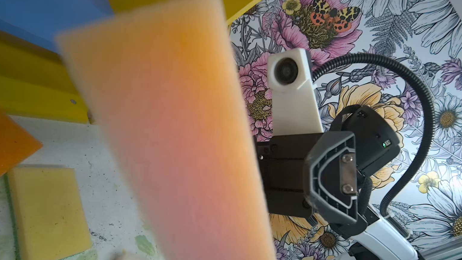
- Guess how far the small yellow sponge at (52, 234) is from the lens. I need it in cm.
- around 25.2 cm
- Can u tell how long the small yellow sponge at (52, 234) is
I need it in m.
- around 0.115 m
